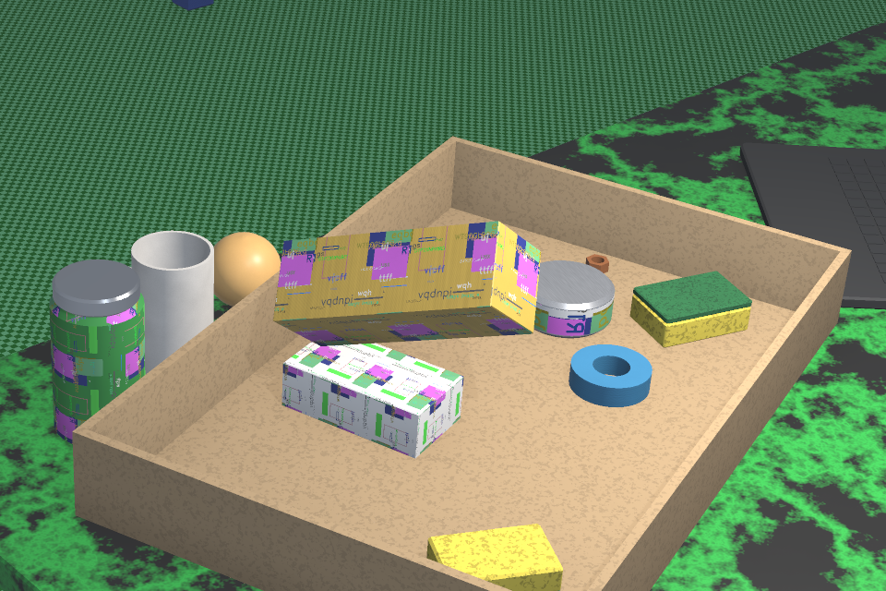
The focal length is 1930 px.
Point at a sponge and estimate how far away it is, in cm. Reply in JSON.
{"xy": [690, 308], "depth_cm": 168.8}
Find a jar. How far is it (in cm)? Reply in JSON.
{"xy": [94, 339], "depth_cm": 144.7}
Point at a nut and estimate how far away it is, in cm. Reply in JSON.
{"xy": [598, 262], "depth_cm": 180.5}
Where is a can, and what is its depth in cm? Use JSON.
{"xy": [572, 299], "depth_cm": 168.0}
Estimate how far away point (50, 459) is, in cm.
149.0
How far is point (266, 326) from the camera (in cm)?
160.5
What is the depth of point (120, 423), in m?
1.436
